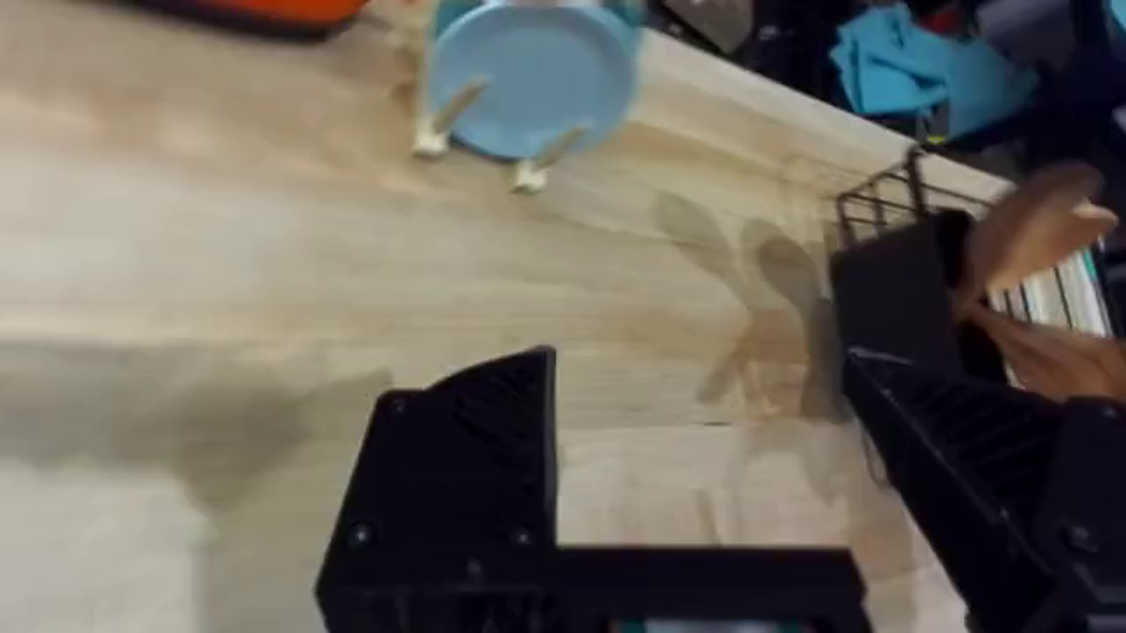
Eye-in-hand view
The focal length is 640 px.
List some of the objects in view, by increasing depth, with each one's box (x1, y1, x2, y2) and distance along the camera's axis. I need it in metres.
1. light blue round container: [426, 0, 642, 160]; 0.334 m
2. wooden spoon: [954, 162, 1117, 318]; 0.374 m
3. wooden spoon: [968, 302, 1126, 403]; 0.394 m
4. turquoise cloth: [830, 4, 1038, 135]; 2.019 m

